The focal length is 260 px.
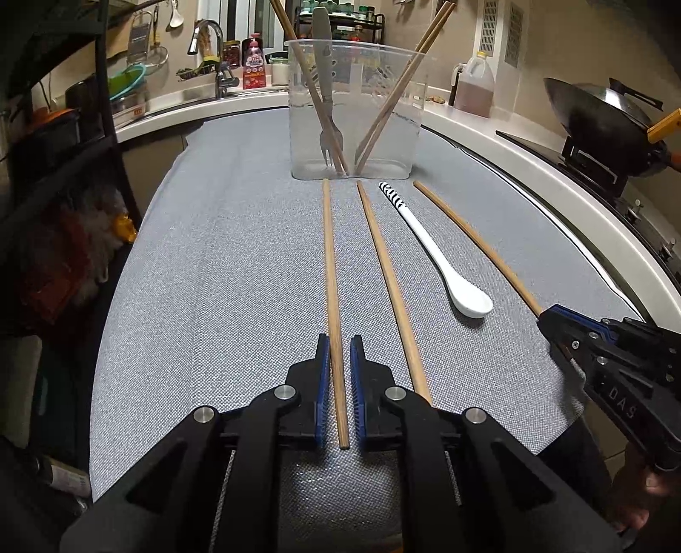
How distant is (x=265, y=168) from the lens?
11.40 inches

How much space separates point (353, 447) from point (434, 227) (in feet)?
0.61

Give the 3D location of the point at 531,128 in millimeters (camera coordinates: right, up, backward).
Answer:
(706, 550, -656)

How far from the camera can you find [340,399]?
4.28 inches

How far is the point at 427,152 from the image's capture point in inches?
14.74

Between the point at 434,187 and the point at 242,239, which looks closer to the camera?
the point at 242,239

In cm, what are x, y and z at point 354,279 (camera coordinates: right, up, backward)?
(0.9, -0.2, -16.6)

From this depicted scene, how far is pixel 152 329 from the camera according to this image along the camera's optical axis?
125mm

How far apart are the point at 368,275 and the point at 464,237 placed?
10.5 centimetres

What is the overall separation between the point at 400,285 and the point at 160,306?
158 millimetres

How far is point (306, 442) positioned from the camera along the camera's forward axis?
6.3 centimetres

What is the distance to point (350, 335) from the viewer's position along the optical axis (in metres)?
0.14

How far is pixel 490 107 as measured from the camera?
0.68 metres

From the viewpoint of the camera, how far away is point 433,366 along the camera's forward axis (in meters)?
0.12

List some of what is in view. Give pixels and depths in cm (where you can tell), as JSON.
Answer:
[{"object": "fork", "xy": [324, 107], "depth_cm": 22.1}, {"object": "white spoon", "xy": [430, 251], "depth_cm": 18.5}, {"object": "clear plastic container", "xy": [350, 127]}, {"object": "grey mat", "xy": [233, 276], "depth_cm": 16.1}, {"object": "black rack", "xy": [104, 92]}, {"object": "oil jug", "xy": [474, 87], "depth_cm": 60.9}]

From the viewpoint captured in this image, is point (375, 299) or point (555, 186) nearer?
point (375, 299)

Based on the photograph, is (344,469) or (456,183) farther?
(456,183)

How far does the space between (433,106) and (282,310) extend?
727 millimetres
